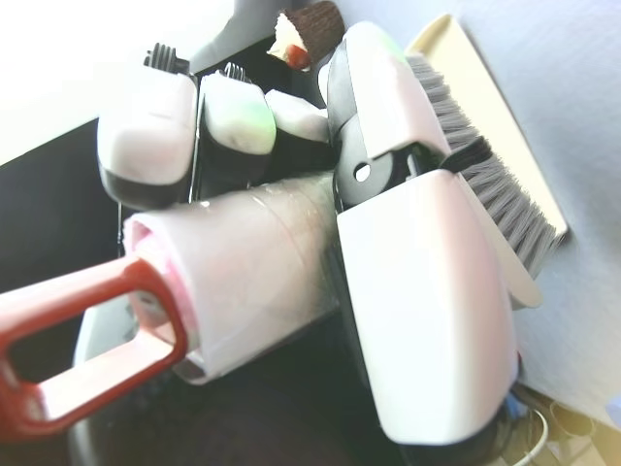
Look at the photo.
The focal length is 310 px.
[request] Which lies at a shorter distance from the camera: point (598,148) or point (185,31)?
[reply] point (598,148)
[request] Which lies at a shorter distance from the camera: point (565,345) or point (553,17)?
[reply] point (553,17)
[request] Which lies at a shorter distance from the camera: point (555,330) or point (598,287)?
[reply] point (598,287)
[request] how far is it point (555,330) to point (598,287)
In centimeters, please. Just the number.
[reply] 9.3
[request] Along the viewing direction, how far away is point (505,65)? In centimeters, please. Just the number.
[reply] 20.2
[request] Report the point-to-point distance between point (565,345) and point (553,17). In centimeters, please. Just the number.
[reply] 28.8
